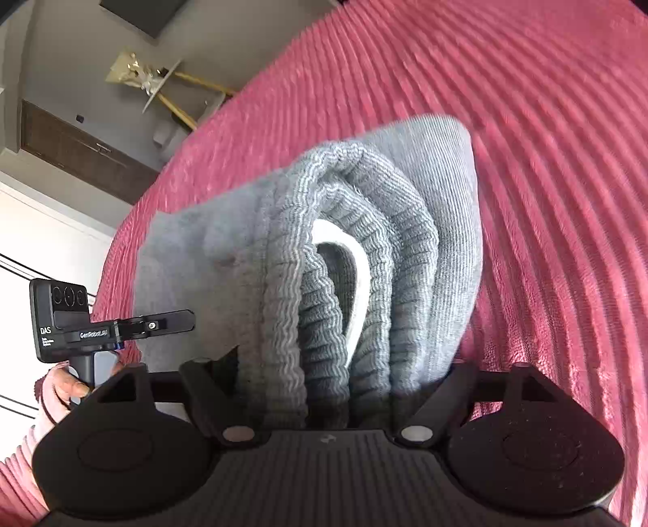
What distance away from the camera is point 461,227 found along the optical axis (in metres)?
0.109

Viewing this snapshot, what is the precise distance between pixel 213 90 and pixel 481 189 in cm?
206.4

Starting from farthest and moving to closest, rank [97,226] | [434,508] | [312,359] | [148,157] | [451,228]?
1. [148,157]
2. [97,226]
3. [451,228]
4. [312,359]
5. [434,508]

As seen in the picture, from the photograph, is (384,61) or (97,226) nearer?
(384,61)

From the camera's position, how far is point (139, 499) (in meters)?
0.033

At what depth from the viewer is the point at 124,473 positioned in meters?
0.037

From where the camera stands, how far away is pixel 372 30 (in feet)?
0.907

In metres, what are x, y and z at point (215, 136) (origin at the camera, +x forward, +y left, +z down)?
(0.514, 0.223, -0.268)

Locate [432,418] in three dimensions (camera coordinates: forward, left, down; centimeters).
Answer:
(6.3, -2.4, 3.3)

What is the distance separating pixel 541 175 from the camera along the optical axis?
0.382 ft

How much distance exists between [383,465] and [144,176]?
3190 millimetres

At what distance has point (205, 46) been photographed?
1345 mm

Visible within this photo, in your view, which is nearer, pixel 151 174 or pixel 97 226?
pixel 97 226

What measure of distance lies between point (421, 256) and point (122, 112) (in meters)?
2.616

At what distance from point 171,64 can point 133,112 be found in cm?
57.5

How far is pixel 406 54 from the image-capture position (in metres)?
0.217

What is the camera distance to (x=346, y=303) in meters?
0.095

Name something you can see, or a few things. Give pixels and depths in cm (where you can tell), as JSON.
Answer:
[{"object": "dark wooden cabinet", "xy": [77, 150]}, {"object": "gold-legged table", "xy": [162, 86], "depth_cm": 129.9}, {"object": "pink bedspread", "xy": [547, 162], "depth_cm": 11.5}]
